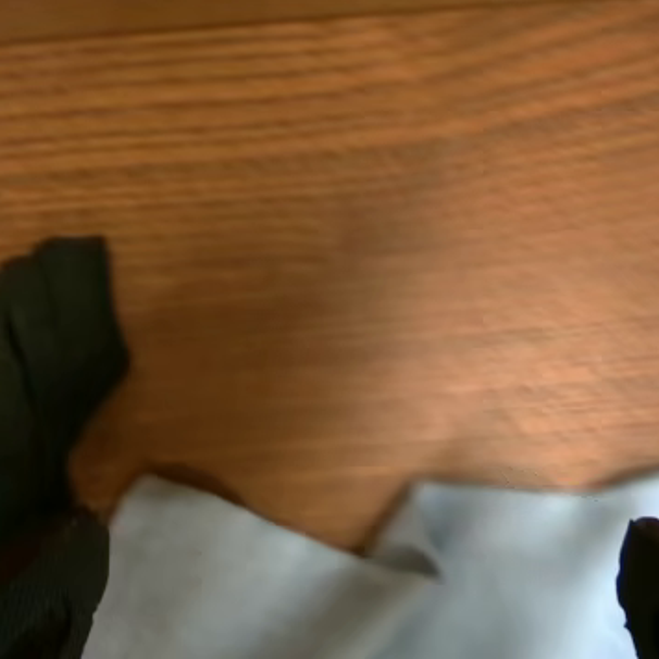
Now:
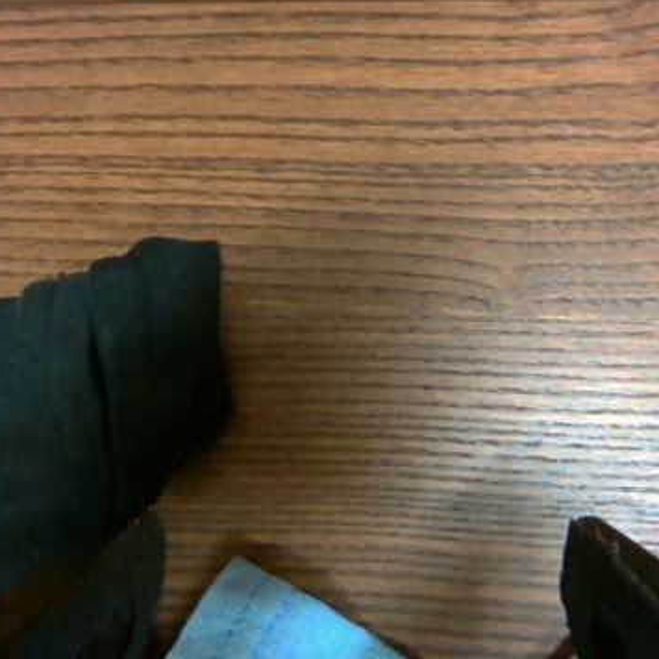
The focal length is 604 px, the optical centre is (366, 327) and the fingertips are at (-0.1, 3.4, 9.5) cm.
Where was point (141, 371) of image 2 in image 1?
[52, 342]
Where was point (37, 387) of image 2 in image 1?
out of view
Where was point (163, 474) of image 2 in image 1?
[78, 418]
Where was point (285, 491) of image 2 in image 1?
[182, 421]
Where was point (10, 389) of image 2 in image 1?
out of view
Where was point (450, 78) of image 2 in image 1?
[276, 88]
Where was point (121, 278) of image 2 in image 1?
[27, 274]
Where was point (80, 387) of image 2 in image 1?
[3, 358]
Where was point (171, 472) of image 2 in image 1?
[85, 417]
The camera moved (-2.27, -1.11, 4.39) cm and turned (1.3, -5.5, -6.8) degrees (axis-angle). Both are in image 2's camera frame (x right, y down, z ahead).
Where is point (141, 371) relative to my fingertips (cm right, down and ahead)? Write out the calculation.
Same point in image 1: (52, 342)
Lens distortion: small
With the camera's turn undone = (52, 342) rotated by (-1.3, 5.5, 6.8) degrees = (122, 322)
Parallax in y = 322 − 371 = -49 px
Pixels from centre = 322 − 327 = -5 px
Depth = (focal length × move down − pixels from centre × move ahead) ÷ parallax = (604 × (-1.11) − (-5) × 4.39) ÷ (-49) = (-670.44 − (-21.95)) ÷ (-49) = -648.49 ÷ (-49) = 13.2 cm
Right of the camera = (x − centre x) × depth ÷ focal length = (141 − 366) × 13.2 ÷ 604 = -4.9 cm
Down from the camera = (y − centre y) × depth ÷ focal length = (371 − 327) × 13.2 ÷ 604 = 1.0 cm
Offset = (right, down, depth) − fingertips = (-4.9, 1.0, 13.2) − (-0.1, 3.4, 9.5) = (-4.8, -2.4, 3.7) cm
Between the fingers? no
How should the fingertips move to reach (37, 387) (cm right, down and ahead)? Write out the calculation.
Same point in image 1: out of view, so can't triangulate
Depth ≈ 13.2 cm
Right of the camera = (x − centre x) × depth ÷ focal length = (37 − 366) × 13.2 ÷ 604 = -7.2 cm
Down from the camera = (y − centre y) × depth ÷ focal length = (387 − 327) × 13.2 ÷ 604 = 1.3 cm
Offset = (right, down, depth) − fingertips = (-7.2, 1.3, 13.2) − (-0.1, 3.4, 9.5) = (-7.1, -2.1, 3.7) cm
Between the fingers? no
